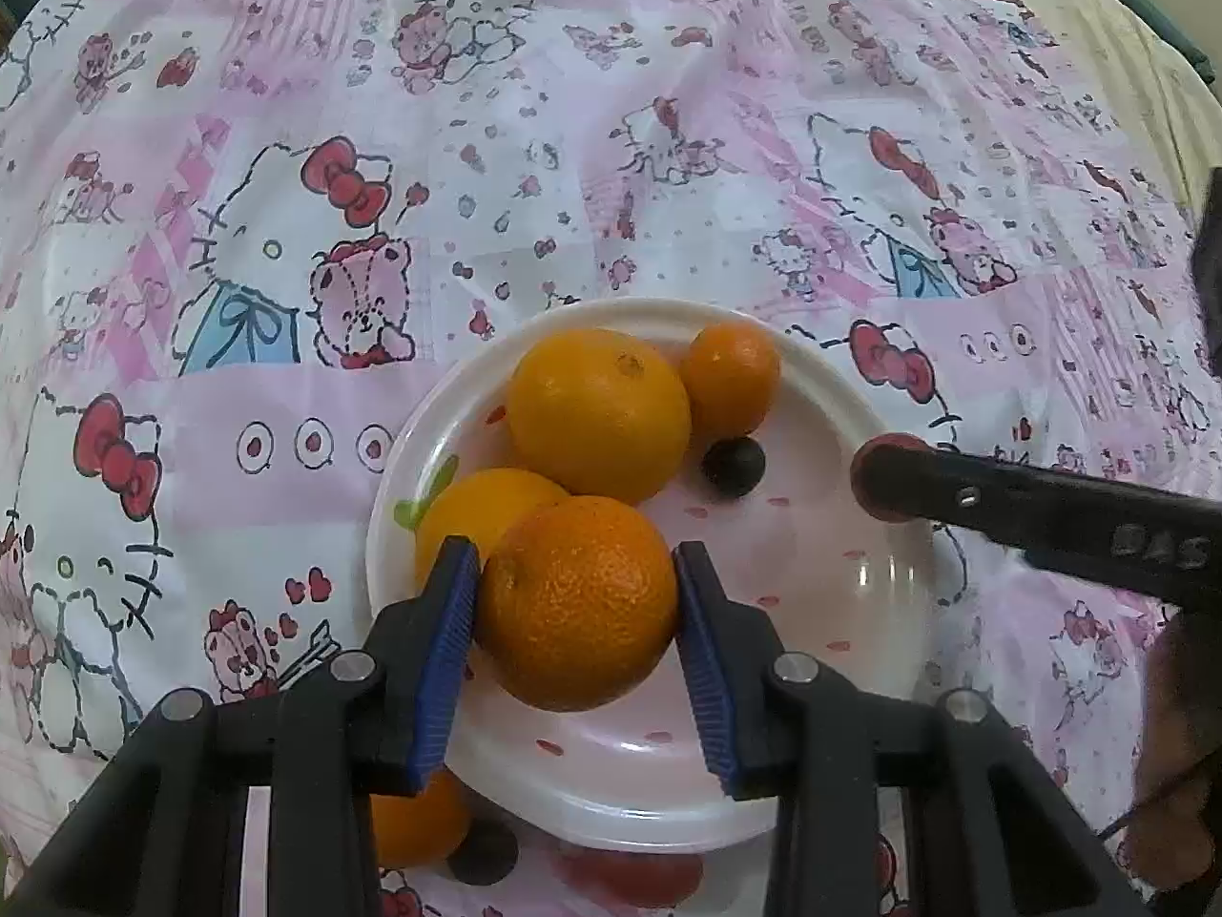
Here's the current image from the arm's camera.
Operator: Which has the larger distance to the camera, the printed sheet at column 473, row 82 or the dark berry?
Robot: the printed sheet
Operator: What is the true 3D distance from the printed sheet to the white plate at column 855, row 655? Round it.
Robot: 32 centimetres
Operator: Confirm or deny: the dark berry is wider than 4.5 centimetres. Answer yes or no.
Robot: no
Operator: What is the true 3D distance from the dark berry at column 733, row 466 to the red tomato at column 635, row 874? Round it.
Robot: 15 centimetres
